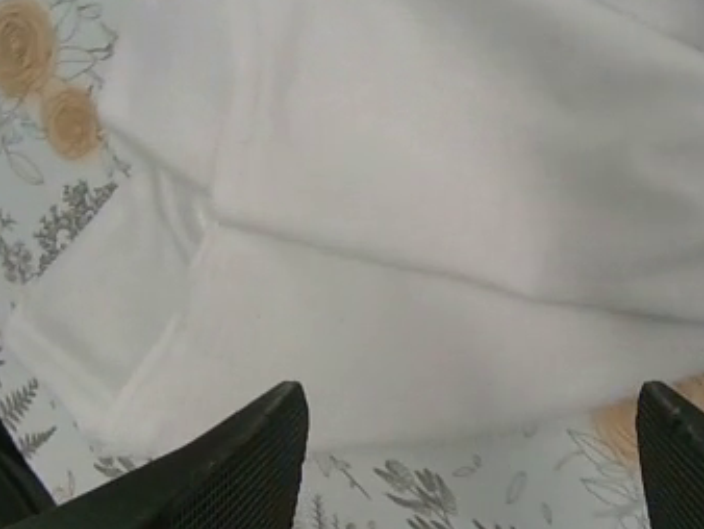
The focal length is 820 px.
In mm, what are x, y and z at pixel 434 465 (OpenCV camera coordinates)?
(30, 72, 290)

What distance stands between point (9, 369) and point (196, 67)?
6.19 inches

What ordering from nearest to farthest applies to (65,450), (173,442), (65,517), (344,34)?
(65,517), (344,34), (173,442), (65,450)

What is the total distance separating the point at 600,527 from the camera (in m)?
0.26

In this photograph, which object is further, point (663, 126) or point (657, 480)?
point (663, 126)

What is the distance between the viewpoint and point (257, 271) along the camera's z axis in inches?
12.44

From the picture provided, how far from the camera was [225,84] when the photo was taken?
12.44 inches

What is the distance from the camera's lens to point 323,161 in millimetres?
300

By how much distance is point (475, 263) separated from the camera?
278mm

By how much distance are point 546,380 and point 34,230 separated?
222 mm

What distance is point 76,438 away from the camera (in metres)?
0.36

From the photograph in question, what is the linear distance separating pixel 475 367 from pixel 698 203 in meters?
0.09

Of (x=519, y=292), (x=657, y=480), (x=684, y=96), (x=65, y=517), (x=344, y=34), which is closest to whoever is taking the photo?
(x=65, y=517)

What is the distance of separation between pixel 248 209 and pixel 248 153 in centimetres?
2.1

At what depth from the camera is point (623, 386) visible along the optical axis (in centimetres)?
25.8

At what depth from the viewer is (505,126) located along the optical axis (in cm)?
27.0

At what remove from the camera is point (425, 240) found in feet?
0.94

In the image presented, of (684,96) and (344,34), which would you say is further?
(344,34)

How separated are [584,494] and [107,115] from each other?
23.2cm

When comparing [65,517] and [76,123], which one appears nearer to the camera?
[65,517]

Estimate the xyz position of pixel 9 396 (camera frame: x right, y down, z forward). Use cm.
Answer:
(-14.6, 5.7, 37.5)

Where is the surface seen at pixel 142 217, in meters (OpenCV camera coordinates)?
(-0.080, -0.018, 0.337)

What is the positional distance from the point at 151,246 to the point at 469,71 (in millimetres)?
145
